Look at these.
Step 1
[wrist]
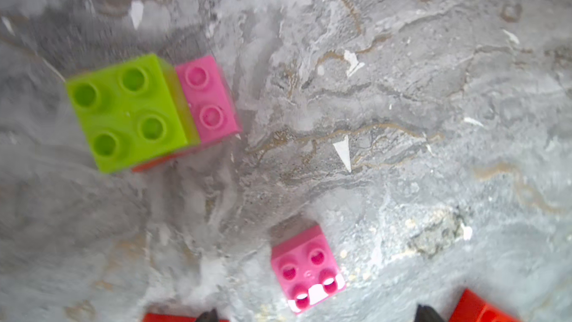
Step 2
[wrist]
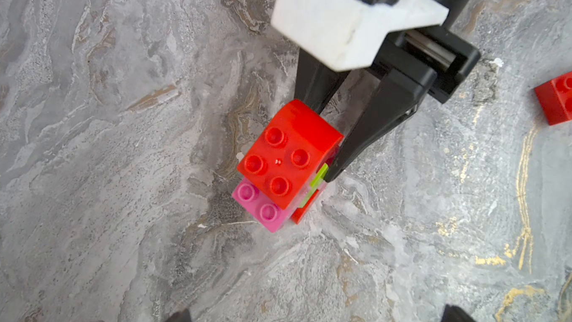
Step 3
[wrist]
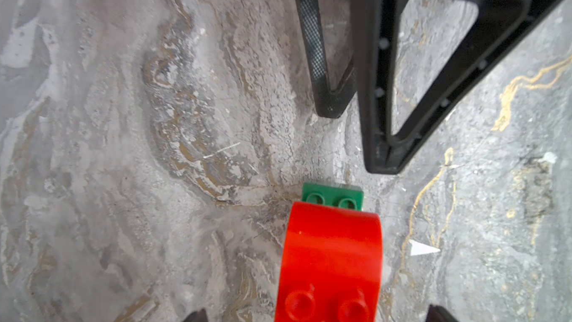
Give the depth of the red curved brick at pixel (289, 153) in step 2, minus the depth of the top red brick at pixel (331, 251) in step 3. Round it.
6cm.
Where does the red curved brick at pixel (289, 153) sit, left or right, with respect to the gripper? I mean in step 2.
Left.
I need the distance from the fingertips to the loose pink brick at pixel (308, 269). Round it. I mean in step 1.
5cm.
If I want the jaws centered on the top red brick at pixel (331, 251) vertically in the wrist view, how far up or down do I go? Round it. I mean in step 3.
2cm up.
